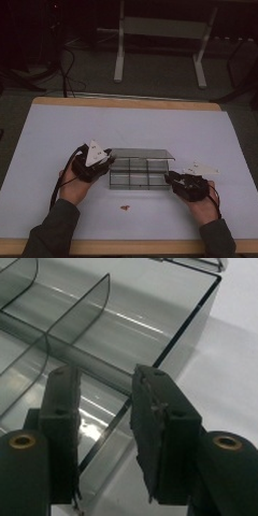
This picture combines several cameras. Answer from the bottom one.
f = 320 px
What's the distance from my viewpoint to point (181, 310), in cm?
17.9 cm.
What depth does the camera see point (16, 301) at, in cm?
20.4 cm.
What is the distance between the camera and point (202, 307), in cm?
14.4 cm.
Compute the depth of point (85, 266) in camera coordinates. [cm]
19.1 cm.
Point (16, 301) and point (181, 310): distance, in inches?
4.2 in.
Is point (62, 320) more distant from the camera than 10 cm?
Yes.
